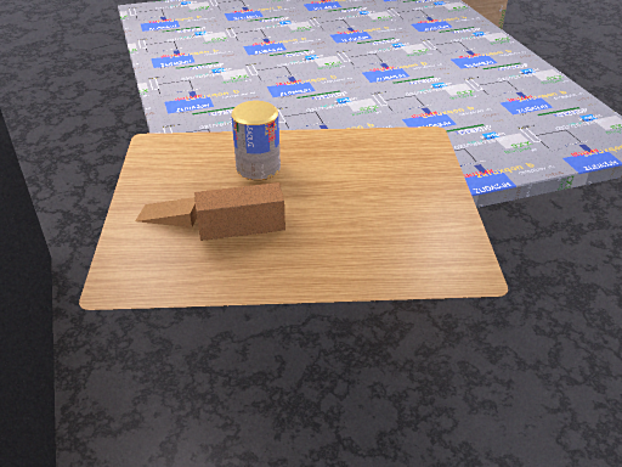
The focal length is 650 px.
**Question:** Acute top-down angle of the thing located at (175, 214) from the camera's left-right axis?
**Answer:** 10 degrees

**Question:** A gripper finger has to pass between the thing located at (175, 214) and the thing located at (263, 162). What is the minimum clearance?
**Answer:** 0.103 m

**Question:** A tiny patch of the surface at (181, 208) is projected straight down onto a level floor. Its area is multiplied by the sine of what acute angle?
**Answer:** 74 degrees

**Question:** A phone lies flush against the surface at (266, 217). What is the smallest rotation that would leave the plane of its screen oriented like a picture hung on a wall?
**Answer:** 0 degrees

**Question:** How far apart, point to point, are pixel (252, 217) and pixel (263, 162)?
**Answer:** 0.136 m

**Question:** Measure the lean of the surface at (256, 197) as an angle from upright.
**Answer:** 89 degrees

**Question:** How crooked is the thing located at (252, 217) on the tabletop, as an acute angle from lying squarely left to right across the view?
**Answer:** 11 degrees

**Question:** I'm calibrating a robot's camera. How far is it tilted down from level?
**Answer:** 40 degrees

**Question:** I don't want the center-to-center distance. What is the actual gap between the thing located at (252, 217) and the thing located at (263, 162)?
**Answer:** 0.084 m

